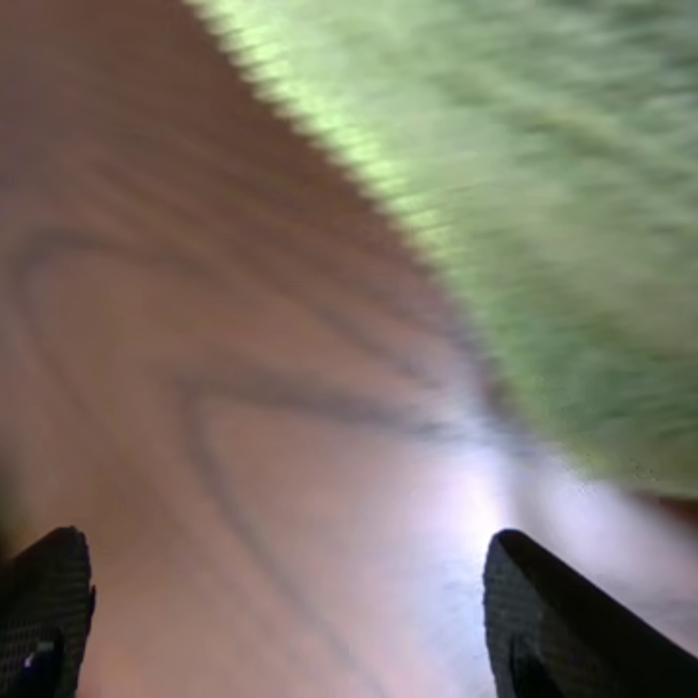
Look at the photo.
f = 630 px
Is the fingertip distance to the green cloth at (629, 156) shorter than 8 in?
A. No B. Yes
B
